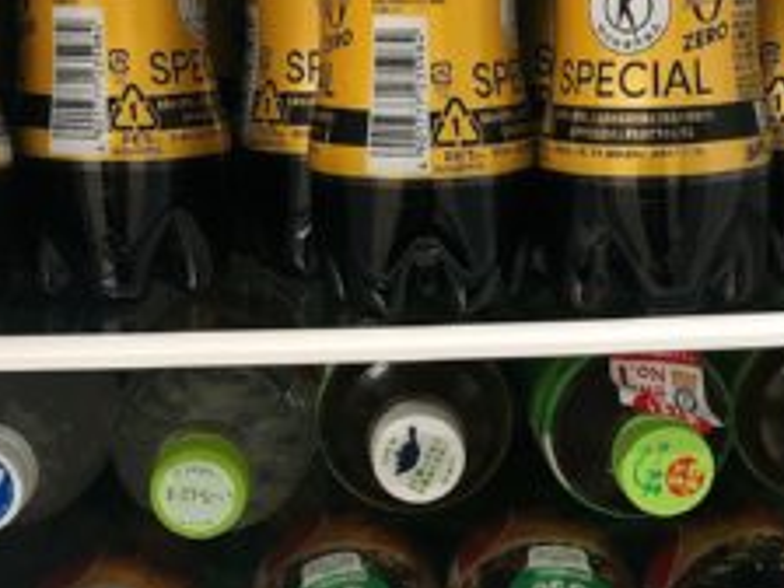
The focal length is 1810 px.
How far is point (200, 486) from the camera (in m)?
0.525
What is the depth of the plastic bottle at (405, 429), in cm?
66.8
